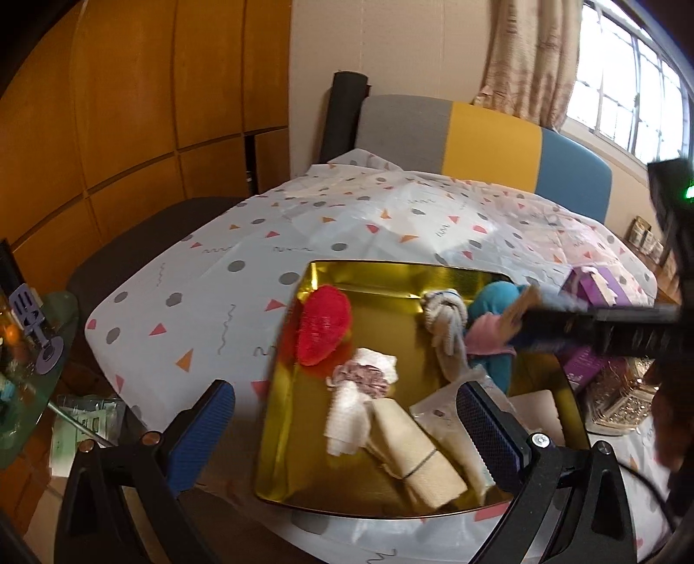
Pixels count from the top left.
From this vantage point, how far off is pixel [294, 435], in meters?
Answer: Approximately 0.211 m.
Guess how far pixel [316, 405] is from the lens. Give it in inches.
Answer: Approximately 9.3 in.
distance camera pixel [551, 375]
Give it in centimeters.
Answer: Approximately 21.2 cm.
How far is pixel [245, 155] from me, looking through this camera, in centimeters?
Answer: Approximately 106.3 cm.
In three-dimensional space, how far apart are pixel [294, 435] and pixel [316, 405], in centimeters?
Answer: Approximately 3.7 cm.
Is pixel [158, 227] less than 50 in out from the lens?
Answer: Yes.
